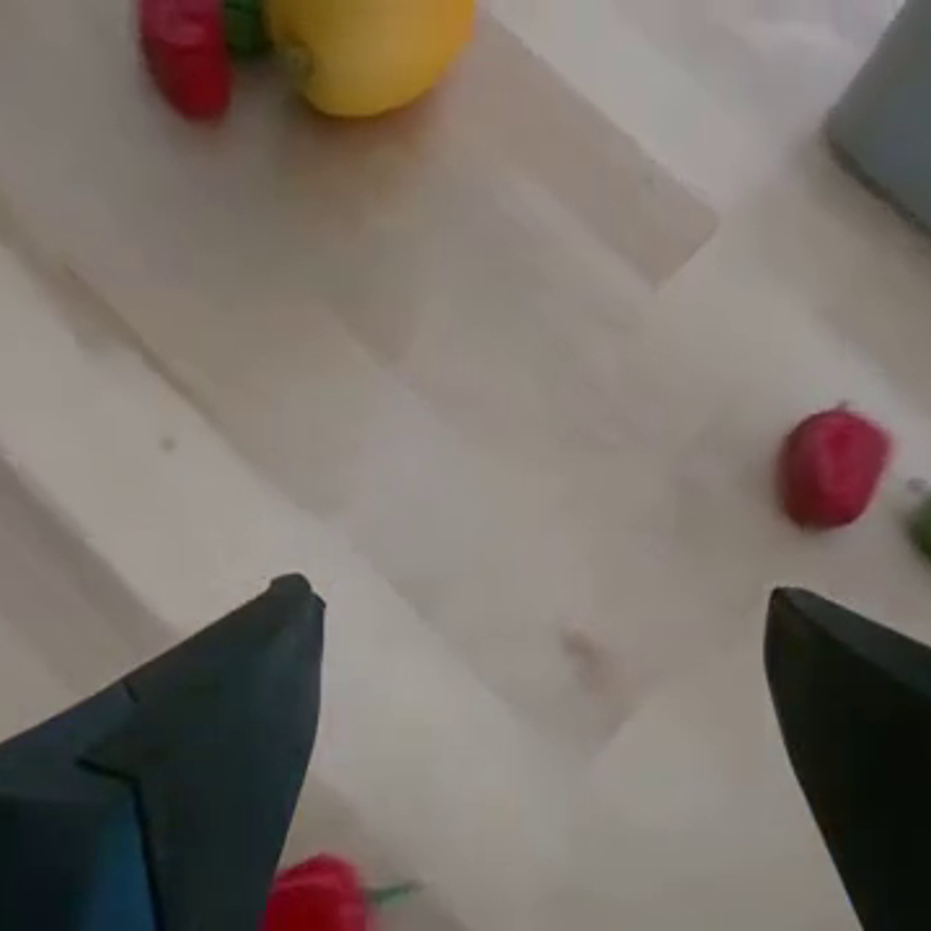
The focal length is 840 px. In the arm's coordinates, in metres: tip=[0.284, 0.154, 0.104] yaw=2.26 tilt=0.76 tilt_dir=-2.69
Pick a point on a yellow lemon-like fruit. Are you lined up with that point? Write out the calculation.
Yellow lemon-like fruit: pixel (373, 50)
Spot straight below the gripper: (419, 705)
Gap right in the image ≈ -0.025 m
Gap up in the image ≈ 0.183 m
Image right, in the arm's axes = (cos(yaw), sin(yaw)) = (cos(2.26), sin(2.26)) = (-0.636, 0.772)
Image up, in the arm's axes = (-sin(yaw), cos(yaw)) = (-0.772, -0.636)
Move = gap right × image right + gap up × image up = -0.025 × (-0.636, 0.772) + 0.183 × (-0.772, -0.636) = (-0.125, -0.136) m
Target = tip + move = (0.284, 0.154) + (-0.125, -0.136) = (0.159, 0.018) m
Length of the move = √((-0.125)² + (-0.136)²) = 0.185 m
Lined up (within 0.02 m)? 0.185 ≥ 0.02, so no
